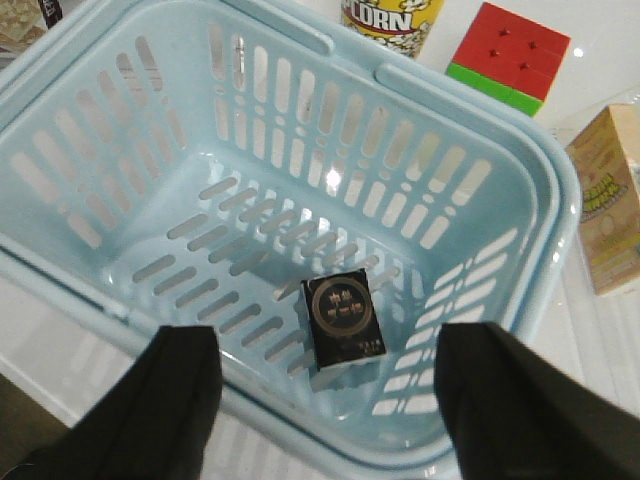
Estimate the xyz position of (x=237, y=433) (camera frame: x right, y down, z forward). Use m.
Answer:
(-0.061, 0.157, 0.379)

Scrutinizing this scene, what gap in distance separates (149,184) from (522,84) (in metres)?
0.333

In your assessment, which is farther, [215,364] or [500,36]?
[500,36]

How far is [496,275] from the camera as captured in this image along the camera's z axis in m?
0.286

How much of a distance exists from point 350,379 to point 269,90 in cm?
23.3

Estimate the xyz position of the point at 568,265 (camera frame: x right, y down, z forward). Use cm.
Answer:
(23.4, 3.5, 46.2)

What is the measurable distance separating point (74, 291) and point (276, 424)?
0.112m

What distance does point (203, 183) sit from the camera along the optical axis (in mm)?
458

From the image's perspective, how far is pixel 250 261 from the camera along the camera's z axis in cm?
42.9

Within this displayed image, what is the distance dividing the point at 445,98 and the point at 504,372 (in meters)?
0.232

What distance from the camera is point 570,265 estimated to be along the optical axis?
1.518ft

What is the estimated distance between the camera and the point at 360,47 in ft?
1.008

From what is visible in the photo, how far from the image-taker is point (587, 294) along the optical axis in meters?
0.453

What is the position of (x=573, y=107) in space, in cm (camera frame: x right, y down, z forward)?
(27.5, -13.0, 53.3)

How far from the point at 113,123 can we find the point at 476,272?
0.882ft

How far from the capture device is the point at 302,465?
373 millimetres

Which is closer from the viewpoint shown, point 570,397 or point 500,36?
point 570,397

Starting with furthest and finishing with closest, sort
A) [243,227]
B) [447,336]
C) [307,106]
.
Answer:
[243,227] > [307,106] > [447,336]

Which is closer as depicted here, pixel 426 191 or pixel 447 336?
pixel 447 336

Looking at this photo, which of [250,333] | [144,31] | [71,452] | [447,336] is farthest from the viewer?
[250,333]

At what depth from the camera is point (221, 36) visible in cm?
35.0

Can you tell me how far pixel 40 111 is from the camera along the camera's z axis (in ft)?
0.926

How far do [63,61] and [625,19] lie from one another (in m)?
0.633
